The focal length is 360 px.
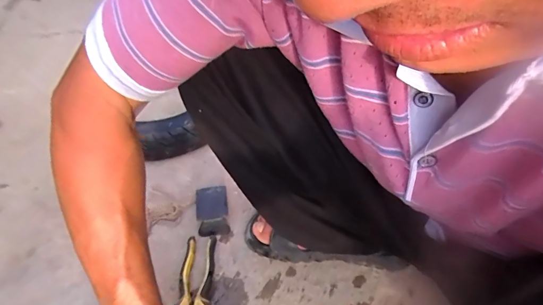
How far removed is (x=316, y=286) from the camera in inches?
23.24

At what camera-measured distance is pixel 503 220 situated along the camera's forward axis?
23.1 cm

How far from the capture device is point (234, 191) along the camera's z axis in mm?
727

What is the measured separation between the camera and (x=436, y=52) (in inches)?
4.92

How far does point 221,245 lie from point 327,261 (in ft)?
0.626

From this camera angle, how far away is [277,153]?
0.374 metres

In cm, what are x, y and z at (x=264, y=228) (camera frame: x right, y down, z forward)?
(-1.2, 13.4, 63.0)

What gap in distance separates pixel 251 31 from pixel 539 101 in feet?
0.617

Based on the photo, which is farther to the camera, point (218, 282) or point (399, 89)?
point (218, 282)

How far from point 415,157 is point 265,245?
1.367 ft

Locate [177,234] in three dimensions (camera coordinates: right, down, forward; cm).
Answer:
(-17.4, 15.1, 66.3)

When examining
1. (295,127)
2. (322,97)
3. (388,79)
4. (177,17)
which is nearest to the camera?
(388,79)

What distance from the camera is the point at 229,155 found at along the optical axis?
0.425 m

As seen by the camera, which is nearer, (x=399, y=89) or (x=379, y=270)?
(x=399, y=89)

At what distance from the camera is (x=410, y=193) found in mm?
275

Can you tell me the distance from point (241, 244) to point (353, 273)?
202mm

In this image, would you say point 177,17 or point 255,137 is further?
point 255,137

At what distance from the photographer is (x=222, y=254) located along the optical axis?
64.2 centimetres

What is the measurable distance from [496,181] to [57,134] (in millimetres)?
335

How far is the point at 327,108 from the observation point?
31.0 cm

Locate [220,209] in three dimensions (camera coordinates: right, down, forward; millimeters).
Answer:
(-97, 107, 680)

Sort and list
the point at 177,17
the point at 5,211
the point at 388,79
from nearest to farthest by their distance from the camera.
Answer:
the point at 388,79 → the point at 177,17 → the point at 5,211

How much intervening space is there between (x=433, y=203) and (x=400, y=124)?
6.6cm
